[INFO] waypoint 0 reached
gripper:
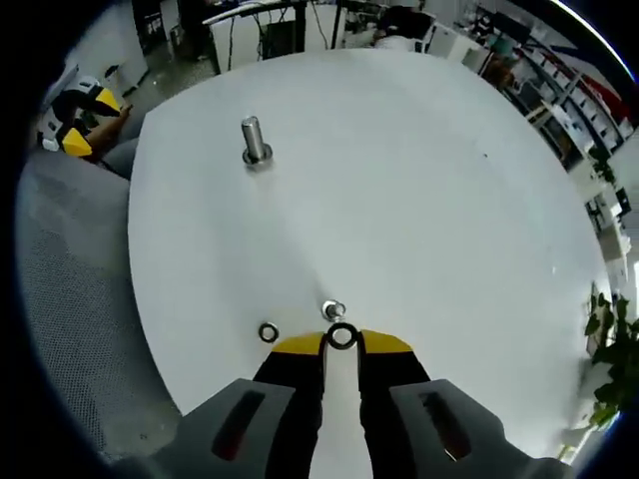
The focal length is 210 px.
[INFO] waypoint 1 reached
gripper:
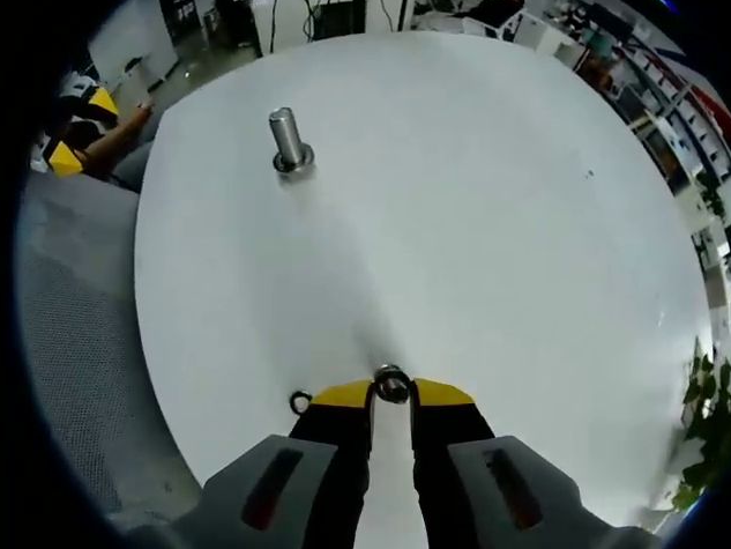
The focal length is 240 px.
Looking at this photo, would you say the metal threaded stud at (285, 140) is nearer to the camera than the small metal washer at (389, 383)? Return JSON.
{"result": false}
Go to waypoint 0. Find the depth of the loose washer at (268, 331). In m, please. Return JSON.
{"result_m": 0.175}
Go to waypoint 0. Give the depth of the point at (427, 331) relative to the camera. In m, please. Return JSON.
{"result_m": 0.186}
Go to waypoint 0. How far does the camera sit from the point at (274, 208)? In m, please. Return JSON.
{"result_m": 0.220}
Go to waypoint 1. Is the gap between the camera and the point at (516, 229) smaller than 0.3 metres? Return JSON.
{"result": true}
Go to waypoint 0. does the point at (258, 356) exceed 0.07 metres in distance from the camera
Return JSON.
{"result": true}
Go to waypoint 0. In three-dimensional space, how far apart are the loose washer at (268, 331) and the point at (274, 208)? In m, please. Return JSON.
{"result_m": 0.128}
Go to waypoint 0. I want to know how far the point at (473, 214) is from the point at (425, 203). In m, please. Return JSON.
{"result_m": 0.080}
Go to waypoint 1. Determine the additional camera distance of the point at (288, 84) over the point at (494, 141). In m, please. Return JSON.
{"result_m": 0.038}
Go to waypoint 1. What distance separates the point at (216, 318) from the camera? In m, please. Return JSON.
{"result_m": 0.168}
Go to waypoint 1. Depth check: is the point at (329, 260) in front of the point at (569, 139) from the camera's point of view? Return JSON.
{"result": true}
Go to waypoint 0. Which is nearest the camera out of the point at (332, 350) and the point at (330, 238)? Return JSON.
{"result": "point at (332, 350)"}
